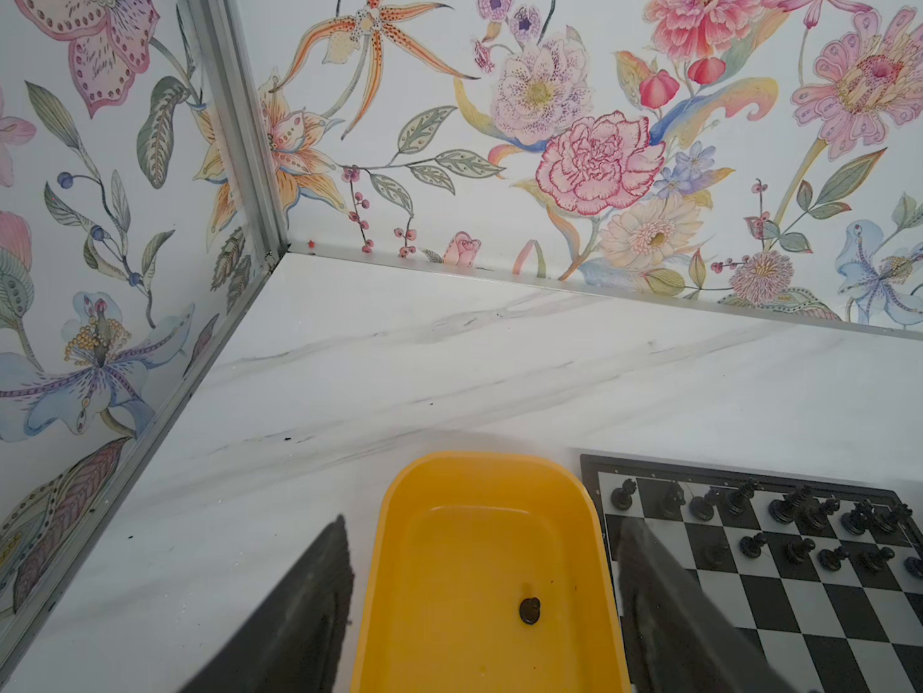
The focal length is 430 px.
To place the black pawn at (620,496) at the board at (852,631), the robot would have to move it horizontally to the right in the image.
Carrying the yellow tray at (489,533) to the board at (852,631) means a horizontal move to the right in the frame.
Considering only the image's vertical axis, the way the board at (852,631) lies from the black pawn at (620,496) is down.
